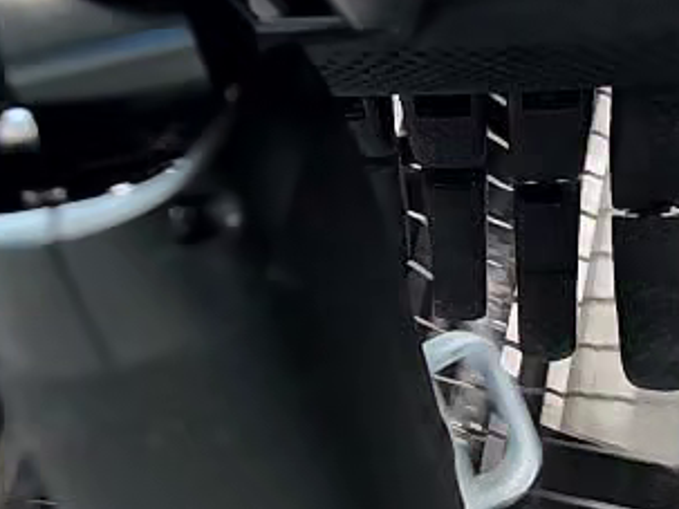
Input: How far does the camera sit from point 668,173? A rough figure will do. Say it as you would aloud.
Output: One hundred twenty-four millimetres.
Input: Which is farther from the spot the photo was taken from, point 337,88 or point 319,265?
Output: Point 337,88.
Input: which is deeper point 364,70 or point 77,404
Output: Point 364,70.
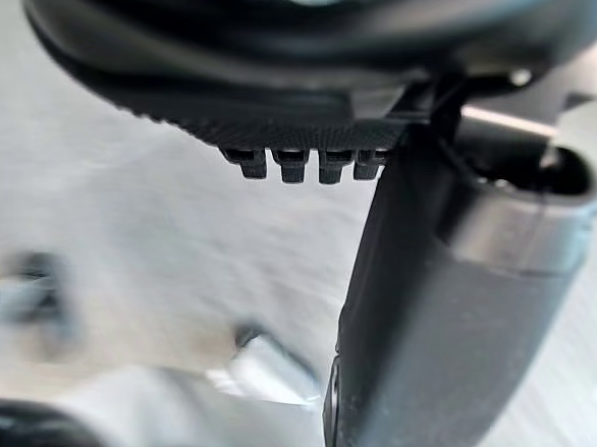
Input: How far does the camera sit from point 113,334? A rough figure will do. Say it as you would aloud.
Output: Five hundred seventy millimetres.
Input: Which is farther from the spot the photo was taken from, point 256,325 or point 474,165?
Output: Point 256,325.
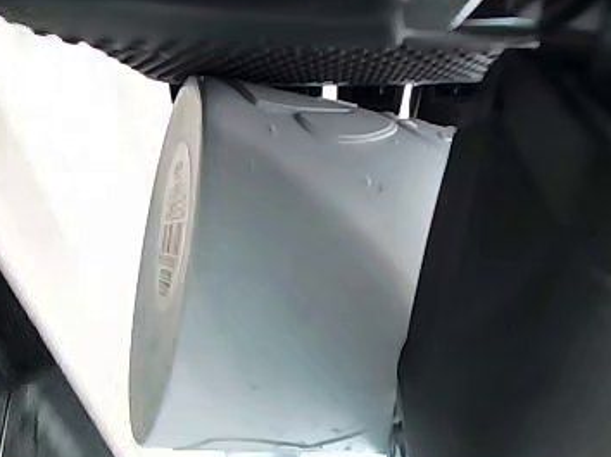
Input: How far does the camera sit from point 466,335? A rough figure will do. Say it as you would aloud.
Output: Fifty-eight millimetres.
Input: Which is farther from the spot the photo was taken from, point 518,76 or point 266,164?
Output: Point 266,164.
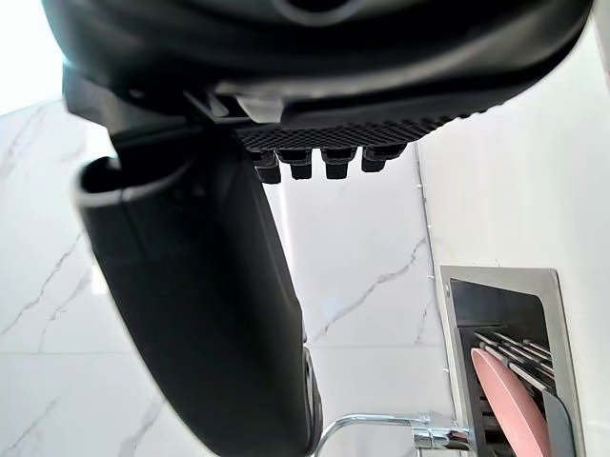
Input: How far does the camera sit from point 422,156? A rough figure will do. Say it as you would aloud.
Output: Six hundred thirty-six millimetres.
